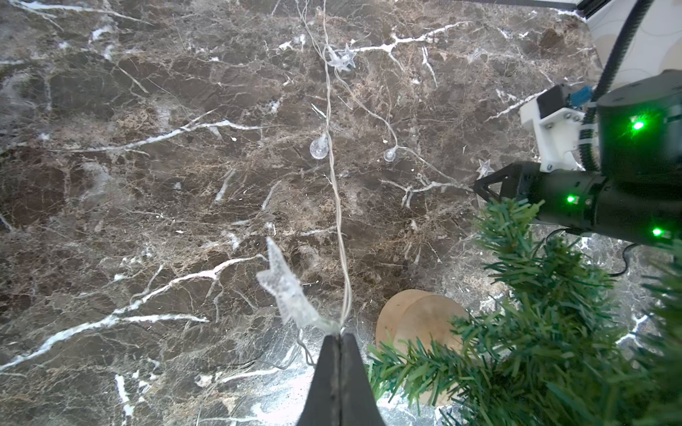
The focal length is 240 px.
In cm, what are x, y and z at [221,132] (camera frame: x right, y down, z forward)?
(-14.5, -9.3, 29.7)

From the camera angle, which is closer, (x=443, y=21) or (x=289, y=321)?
(x=289, y=321)

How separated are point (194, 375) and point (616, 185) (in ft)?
1.416

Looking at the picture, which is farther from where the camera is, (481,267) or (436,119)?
(436,119)

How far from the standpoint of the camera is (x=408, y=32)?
1.293 ft

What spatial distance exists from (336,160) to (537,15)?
1.733 feet

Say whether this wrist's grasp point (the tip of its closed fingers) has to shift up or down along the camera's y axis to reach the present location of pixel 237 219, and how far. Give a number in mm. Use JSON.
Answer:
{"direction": "up", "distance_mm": 43}

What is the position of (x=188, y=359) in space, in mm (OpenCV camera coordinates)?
(-157, 144, 251)

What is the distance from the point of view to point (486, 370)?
16.3cm

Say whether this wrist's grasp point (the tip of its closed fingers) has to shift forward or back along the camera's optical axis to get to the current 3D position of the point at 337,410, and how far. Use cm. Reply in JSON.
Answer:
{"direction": "back", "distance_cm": 3.2}

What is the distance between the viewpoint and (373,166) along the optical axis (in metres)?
0.338

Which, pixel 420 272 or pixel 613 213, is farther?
pixel 420 272

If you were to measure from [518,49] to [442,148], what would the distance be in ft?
0.902

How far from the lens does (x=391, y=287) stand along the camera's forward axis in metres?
0.315

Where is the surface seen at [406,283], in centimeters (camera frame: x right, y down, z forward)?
(9.2, 8.9, 32.1)

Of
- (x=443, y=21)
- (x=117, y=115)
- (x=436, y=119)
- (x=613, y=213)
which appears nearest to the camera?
(x=613, y=213)

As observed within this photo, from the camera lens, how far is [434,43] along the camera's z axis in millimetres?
404

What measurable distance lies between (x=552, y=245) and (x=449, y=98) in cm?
30.0

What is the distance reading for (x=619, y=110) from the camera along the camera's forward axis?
0.566ft

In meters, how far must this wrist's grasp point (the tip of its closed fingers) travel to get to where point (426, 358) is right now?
0.111

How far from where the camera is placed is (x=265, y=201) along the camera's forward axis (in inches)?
11.64

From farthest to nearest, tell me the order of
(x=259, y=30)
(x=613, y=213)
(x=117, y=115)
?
1. (x=259, y=30)
2. (x=117, y=115)
3. (x=613, y=213)

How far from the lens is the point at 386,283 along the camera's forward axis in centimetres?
31.4

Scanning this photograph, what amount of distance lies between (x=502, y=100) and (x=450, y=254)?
281 millimetres

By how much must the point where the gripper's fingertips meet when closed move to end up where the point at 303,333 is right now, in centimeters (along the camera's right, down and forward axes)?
(-4.1, 8.2, 18.5)

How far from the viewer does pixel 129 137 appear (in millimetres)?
272

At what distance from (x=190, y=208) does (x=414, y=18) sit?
445mm
